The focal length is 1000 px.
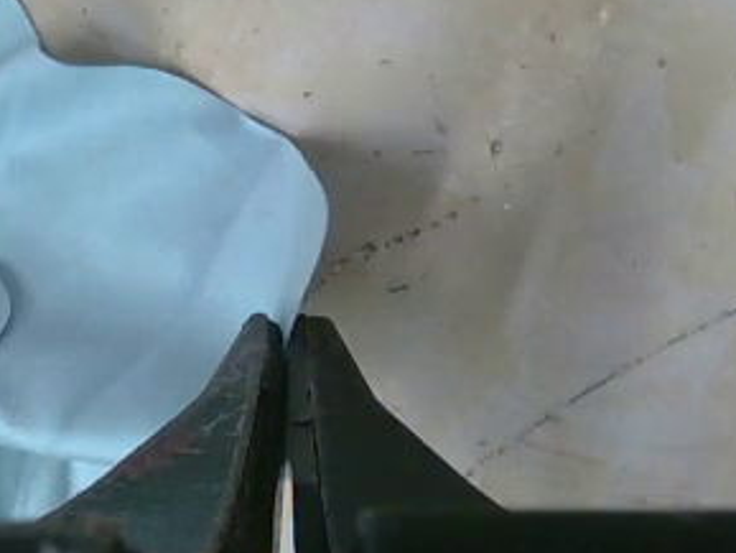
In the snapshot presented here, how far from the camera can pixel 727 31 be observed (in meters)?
0.142

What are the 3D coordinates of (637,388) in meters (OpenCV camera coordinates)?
(0.042, 0.017, 0.158)

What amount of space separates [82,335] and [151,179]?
0.030 metres

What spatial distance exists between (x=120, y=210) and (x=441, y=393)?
63 mm

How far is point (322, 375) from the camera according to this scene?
4.58 inches

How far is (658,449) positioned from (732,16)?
6.6 cm

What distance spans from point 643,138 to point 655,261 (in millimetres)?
19

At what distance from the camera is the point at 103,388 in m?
0.169

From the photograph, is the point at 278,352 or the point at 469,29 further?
the point at 469,29

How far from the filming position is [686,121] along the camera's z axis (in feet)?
0.481

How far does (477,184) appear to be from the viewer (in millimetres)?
158

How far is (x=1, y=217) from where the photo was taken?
0.590ft

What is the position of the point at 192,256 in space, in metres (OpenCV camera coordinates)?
(-0.030, -0.004, 0.169)

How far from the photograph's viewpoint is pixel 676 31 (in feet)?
0.473

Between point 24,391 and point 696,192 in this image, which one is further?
point 24,391

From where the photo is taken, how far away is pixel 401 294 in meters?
0.166

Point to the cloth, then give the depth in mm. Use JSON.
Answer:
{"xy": [42, 217], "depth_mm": 177}

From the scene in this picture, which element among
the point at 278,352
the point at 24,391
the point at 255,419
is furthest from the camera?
the point at 24,391
